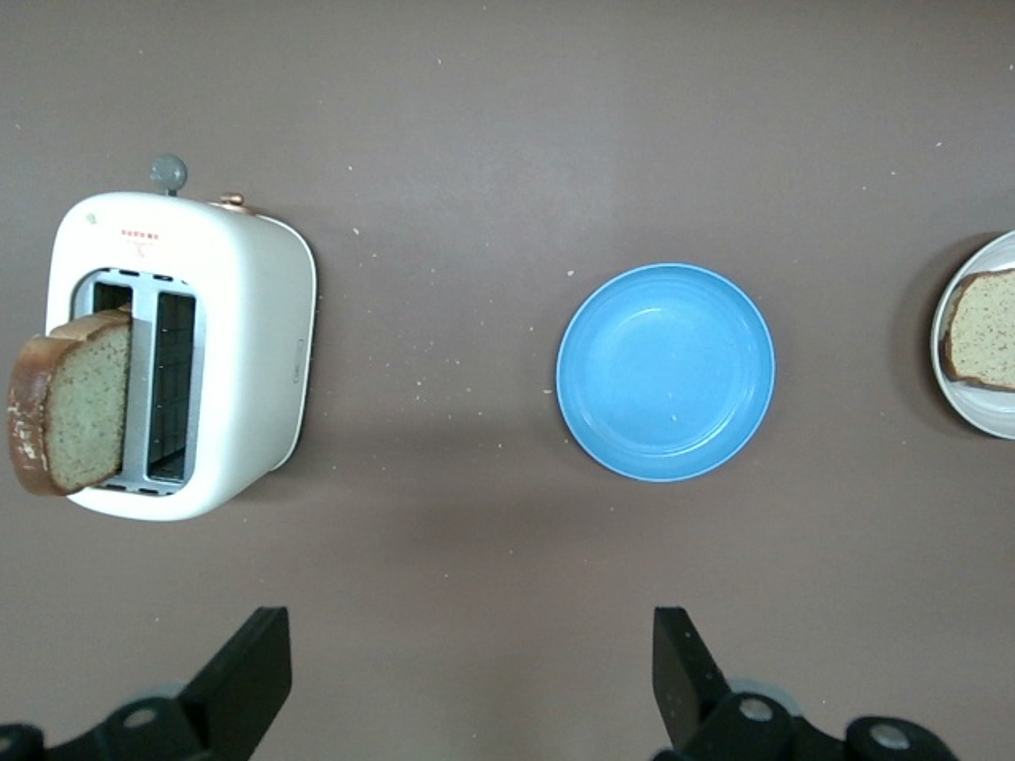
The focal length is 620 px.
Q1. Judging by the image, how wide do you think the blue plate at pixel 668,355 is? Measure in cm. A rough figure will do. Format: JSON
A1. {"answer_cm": 20}

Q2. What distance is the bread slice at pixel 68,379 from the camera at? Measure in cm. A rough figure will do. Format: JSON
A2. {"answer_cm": 35}

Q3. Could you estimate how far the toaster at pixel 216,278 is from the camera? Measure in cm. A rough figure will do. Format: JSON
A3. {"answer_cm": 40}

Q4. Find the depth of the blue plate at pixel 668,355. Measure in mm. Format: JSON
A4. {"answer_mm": 567}

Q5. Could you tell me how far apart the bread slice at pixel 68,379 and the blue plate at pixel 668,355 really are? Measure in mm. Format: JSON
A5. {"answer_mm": 455}

